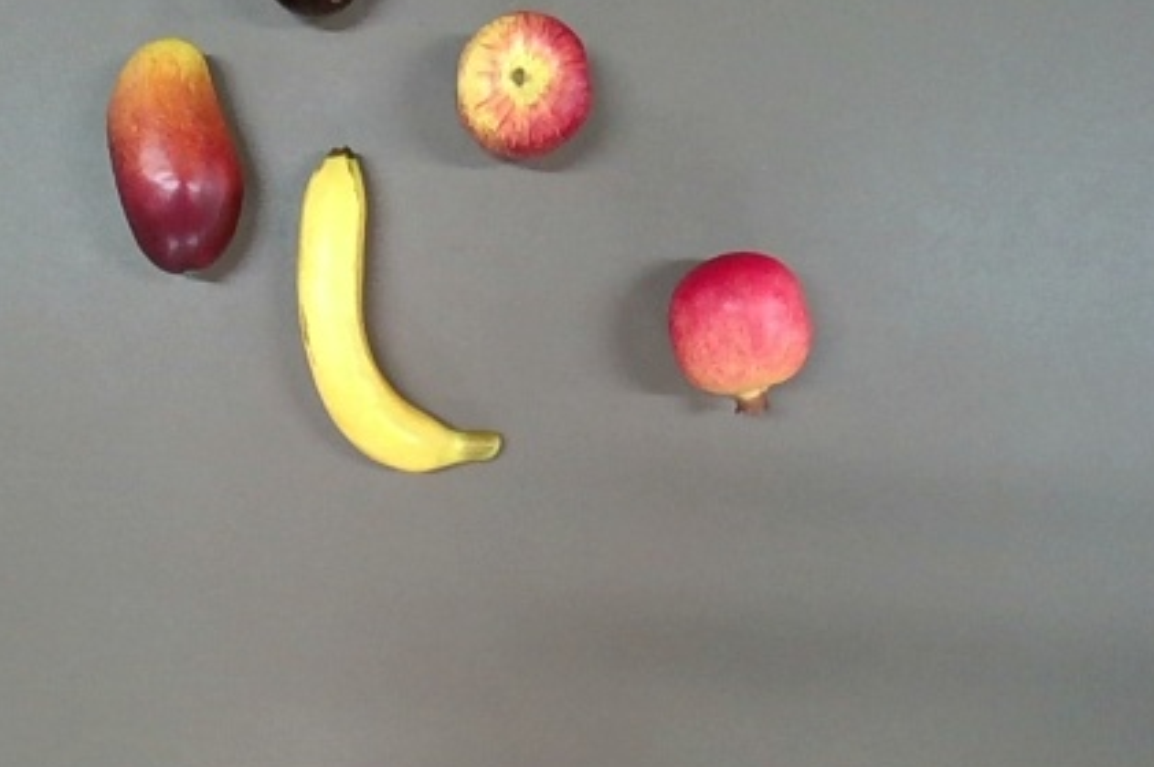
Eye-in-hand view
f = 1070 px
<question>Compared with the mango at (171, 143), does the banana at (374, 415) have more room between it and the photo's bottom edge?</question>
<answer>no</answer>
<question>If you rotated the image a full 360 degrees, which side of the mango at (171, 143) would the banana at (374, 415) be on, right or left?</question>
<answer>right</answer>
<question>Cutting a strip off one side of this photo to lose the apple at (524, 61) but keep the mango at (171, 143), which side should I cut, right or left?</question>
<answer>right</answer>
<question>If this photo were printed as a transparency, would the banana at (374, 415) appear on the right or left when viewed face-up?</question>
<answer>left</answer>
